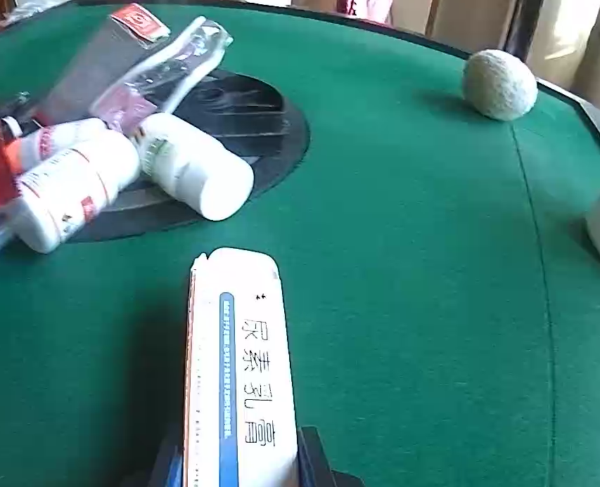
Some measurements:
So how far away from us is the point at (110,184) in this picture? Tell me briefly. -> Roughly 183 millimetres from the viewpoint.
So how far away from us is the point at (320,1) in this picture? Tell me briefly. -> Roughly 1059 millimetres from the viewpoint.
So how far away from us is the point at (419,138) in this picture? Tell me briefly. -> Roughly 303 millimetres from the viewpoint.
So how far away from us is the point at (209,99) in this picture? Tell me briefly. -> Roughly 233 millimetres from the viewpoint.
So how far away from us is the point at (327,121) in this picture? Tell me briefly. -> Roughly 299 millimetres from the viewpoint.
So how far away from us is the point at (432,128) in this picture? Tell me briefly. -> Roughly 321 millimetres from the viewpoint.
